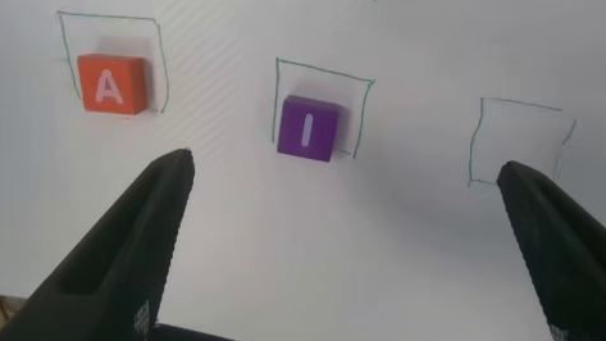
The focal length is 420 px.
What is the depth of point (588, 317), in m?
0.09
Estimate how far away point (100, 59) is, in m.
0.22
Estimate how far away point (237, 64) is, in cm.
22.7
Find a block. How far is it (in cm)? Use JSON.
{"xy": [113, 74], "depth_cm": 22.1}
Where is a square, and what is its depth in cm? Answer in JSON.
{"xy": [525, 131], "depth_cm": 22.3}
